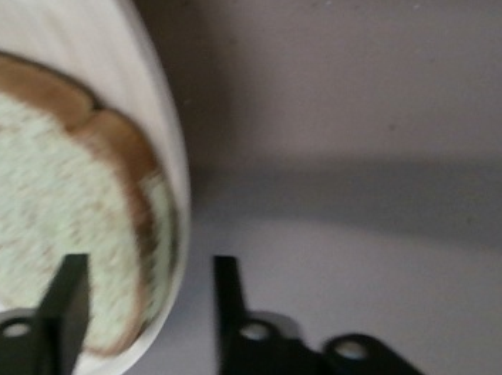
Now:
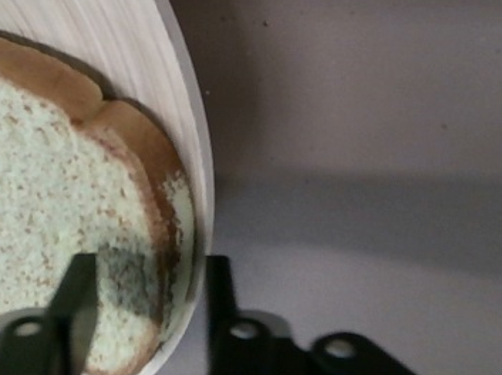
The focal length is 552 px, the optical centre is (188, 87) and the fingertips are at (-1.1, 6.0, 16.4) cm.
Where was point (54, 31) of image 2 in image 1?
[50, 52]
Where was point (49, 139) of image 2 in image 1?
[45, 145]
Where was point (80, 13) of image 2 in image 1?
[70, 36]
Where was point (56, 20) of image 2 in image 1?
[50, 42]
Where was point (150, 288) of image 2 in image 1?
[134, 270]
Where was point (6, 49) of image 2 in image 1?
[9, 68]
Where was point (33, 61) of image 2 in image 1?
[32, 78]
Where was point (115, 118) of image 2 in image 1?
[101, 125]
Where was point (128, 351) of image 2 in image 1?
[118, 329]
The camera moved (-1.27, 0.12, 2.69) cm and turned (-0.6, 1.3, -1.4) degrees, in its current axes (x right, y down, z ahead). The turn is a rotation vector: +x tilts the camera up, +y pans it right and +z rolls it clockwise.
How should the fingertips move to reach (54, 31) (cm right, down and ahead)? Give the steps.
In image 1: (50, 52)
Lens distortion: small
With the camera's turn undone = (50, 52) rotated by (0.6, -1.3, 1.4) degrees = (37, 42)
Shift in x = 37 - 54 = -17 px
Pixels from centre = 37 - 188 = -151 px
Depth = (focal length × move right - pixels from centre × move ahead) / shift = (552 × (-1.27) - (-151) × 2.69) / (-17) = (-701.04 - (-406.19)) / (-17) = -294.85 / (-17) = 17.3 cm
Right of the camera = (x - centre x) × depth / focal length = (54 - 188) × 17.3 / 552 = -4.2 cm
Down from the camera = (y - centre y) × depth / focal length = (31 - 87) × 17.3 / 552 = -1.8 cm
Offset = (right, down, depth) - fingertips = (-4.2, -1.8, 17.3) - (-1.1, 6.0, 16.4) = (-3.1, -7.8, 0.9) cm
Would the fingertips close on that exact spot? no
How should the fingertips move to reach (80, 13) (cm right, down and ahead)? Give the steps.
In image 1: (70, 36)
Lens distortion: small
With the camera's turn undone = (70, 36) rotated by (0.6, -1.3, 1.4) degrees = (58, 27)
Shift in x = 58 - 80 = -22 px
Pixels from centre = 58 - 188 = -130 px
Depth = (focal length × move right - pixels from centre × move ahead) / shift = (552 × (-1.27) - (-130) × 2.69) / (-22) = (-701.04 - (-349.7)) / (-22) = -351.34 / (-22) = 16.0 cm
Right of the camera = (x - centre x) × depth / focal length = (80 - 188) × 16.0 / 552 = -3.1 cm
Down from the camera = (y - centre y) × depth / focal length = (13 - 87) × 16.0 / 552 = -2.1 cm
Offset = (right, down, depth) - fingertips = (-3.1, -2.1, 16.0) - (-1.1, 6.0, 16.4) = (-2.0, -8.1, -0.4) cm
Would the fingertips close on that exact spot? no
